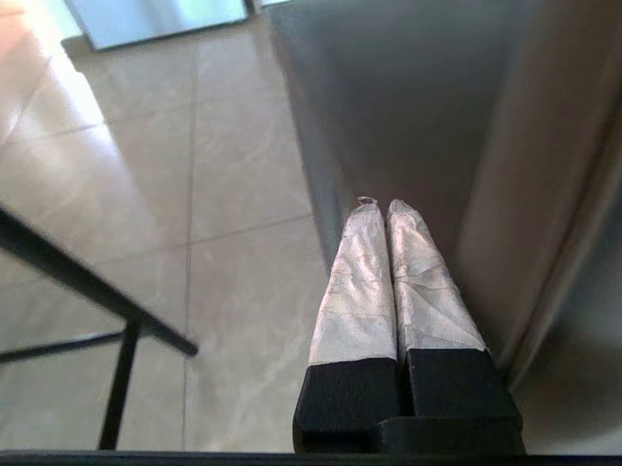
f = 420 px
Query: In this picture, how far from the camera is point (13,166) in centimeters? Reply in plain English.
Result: 137 centimetres or so.
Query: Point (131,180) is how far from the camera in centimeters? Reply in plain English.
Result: Point (131,180) sits about 124 centimetres away.
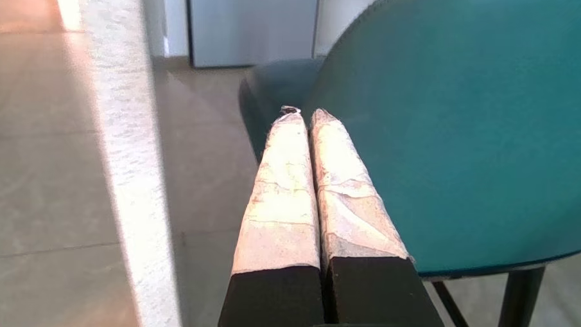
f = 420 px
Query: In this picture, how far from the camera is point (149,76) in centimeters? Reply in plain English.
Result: 28 centimetres or so.
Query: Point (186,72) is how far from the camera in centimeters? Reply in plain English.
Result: Point (186,72) sits about 206 centimetres away.
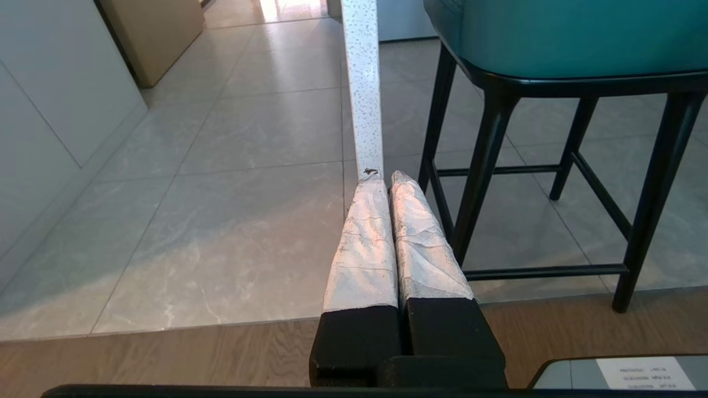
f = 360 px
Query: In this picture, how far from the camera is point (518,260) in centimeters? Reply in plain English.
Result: 93 centimetres or so.
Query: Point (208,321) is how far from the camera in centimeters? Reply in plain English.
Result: Point (208,321) sits about 87 centimetres away.
